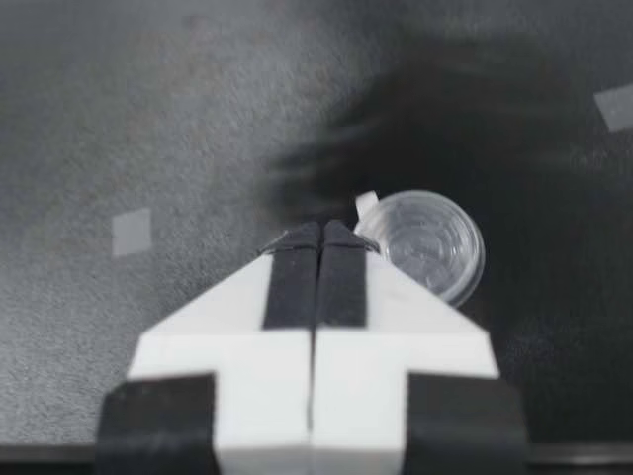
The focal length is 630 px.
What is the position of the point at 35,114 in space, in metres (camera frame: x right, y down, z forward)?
(-0.149, -0.071, 0.336)

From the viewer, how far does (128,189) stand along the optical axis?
0.987ft

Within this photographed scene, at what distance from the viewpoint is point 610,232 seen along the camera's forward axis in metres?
0.24

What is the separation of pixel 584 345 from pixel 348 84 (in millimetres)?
154

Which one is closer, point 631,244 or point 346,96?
point 631,244

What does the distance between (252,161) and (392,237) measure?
8.5 centimetres

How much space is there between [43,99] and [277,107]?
0.445 ft

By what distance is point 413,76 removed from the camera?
287 mm

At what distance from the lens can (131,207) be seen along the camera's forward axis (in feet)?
0.97

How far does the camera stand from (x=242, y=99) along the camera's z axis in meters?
0.31

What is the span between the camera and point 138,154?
308 millimetres

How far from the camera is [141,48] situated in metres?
0.34

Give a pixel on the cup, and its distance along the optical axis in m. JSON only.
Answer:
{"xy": [426, 242], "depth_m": 0.233}

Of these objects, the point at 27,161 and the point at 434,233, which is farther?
the point at 27,161

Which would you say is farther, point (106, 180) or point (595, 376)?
point (106, 180)

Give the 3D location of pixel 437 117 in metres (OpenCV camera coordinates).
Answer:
(0.054, -0.057, 0.275)

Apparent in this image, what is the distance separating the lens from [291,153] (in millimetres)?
286

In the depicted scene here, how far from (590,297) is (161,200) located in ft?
0.61
